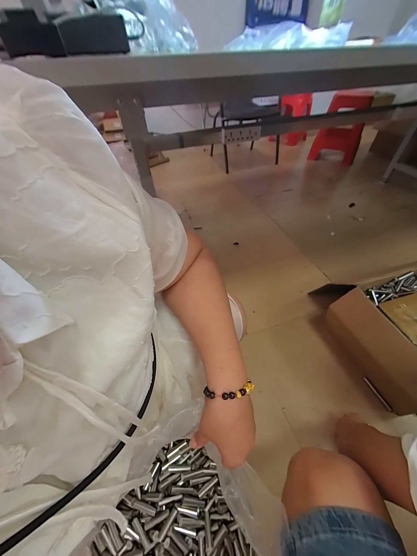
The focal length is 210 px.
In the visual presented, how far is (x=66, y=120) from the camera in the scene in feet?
0.461

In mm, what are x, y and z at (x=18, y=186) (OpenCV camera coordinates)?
(-115, -56, 124)

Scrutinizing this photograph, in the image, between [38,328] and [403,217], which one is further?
[403,217]

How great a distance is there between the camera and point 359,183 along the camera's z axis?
153.9 cm

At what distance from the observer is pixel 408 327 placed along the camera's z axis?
1.799 ft

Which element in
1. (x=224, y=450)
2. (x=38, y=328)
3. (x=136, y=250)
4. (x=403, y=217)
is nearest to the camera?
(x=38, y=328)

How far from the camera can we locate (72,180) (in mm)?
152

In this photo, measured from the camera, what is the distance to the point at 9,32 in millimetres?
266

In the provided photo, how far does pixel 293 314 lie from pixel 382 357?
317mm

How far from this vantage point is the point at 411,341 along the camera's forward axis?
523 mm

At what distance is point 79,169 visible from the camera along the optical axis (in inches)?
6.04

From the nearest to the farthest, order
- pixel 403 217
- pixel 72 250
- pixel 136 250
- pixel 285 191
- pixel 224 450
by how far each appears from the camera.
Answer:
1. pixel 72 250
2. pixel 136 250
3. pixel 224 450
4. pixel 403 217
5. pixel 285 191

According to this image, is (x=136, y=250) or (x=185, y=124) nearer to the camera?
(x=136, y=250)

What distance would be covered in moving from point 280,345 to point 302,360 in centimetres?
9.0

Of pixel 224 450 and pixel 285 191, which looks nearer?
pixel 224 450

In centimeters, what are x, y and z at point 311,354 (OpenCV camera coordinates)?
(37.9, 27.9, 75.3)

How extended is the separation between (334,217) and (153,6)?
123.1 cm

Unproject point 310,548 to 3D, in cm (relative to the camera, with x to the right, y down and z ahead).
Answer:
(11.3, 29.8, 22.5)

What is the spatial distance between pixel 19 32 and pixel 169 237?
0.340m

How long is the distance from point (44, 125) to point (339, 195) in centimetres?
177.5

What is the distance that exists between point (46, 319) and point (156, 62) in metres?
0.277

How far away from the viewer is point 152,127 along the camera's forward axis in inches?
53.41

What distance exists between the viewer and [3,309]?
0.106 metres
